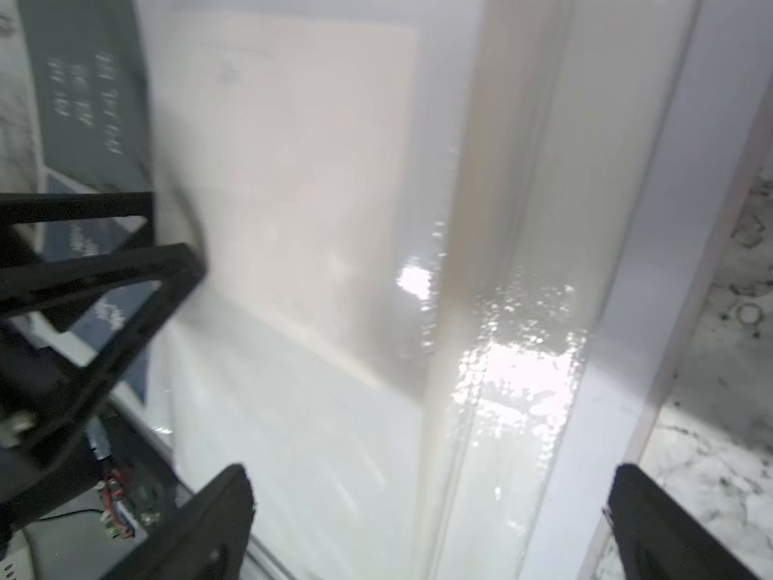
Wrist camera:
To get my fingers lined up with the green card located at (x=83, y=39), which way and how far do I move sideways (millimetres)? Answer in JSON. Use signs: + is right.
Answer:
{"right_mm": -195}
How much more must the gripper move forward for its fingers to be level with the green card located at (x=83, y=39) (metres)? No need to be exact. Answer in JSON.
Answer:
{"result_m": 0.19}
